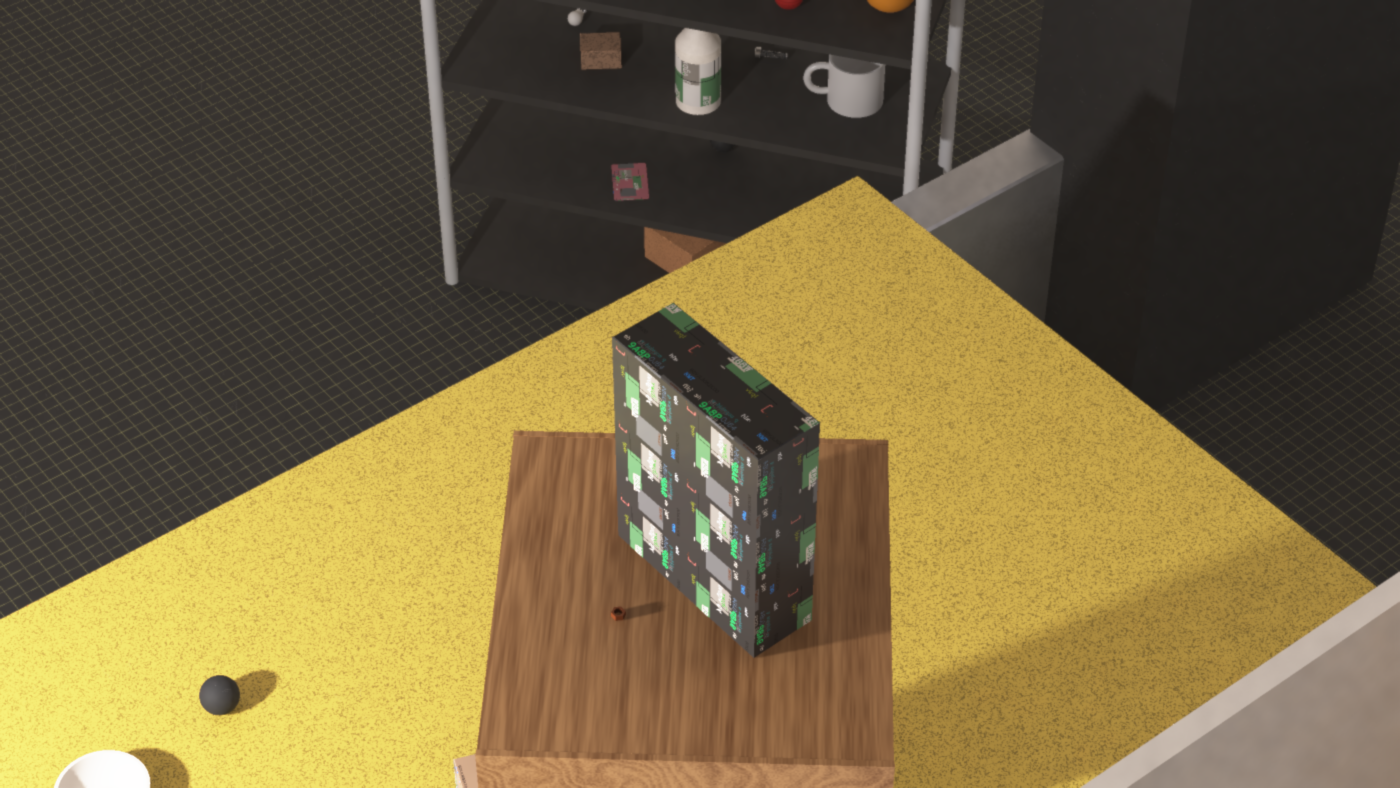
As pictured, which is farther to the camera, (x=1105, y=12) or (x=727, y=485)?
(x=1105, y=12)

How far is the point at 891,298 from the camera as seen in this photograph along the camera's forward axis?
3.111 metres

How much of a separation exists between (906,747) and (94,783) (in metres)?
0.783

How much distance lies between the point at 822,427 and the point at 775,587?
98.6 centimetres

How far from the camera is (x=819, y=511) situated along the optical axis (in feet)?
6.986

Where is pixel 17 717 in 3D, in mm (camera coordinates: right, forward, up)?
(-671, 2680, -318)

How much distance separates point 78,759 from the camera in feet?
8.544

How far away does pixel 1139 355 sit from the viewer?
4.042 m

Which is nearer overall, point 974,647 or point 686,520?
point 686,520

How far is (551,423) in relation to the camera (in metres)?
2.968

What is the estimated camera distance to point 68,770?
2.597 meters

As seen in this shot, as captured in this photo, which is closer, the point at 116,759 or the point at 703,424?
the point at 703,424

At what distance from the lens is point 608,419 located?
9.753 ft

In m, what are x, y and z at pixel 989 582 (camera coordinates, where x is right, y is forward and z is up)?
(0.298, 2.804, -0.194)

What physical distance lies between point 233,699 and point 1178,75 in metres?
1.661

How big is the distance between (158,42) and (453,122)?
1.915 feet

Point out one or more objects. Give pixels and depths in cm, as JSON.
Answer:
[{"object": "ball", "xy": [219, 695], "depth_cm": 265.5}]

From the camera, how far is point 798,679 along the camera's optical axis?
2009 millimetres
